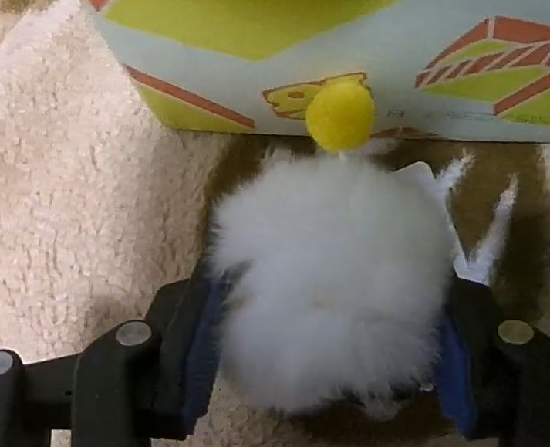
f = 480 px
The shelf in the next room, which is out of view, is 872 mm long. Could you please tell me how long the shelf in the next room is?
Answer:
872 mm.
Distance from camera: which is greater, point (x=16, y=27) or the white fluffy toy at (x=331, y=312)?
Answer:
point (x=16, y=27)
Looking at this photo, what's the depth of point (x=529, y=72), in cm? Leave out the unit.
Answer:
9.2
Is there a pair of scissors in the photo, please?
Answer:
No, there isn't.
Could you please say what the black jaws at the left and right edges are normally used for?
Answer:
Gripping and holding objects.
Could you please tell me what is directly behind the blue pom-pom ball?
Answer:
The small ball is yellow, not blue; a patterned box is behind it.
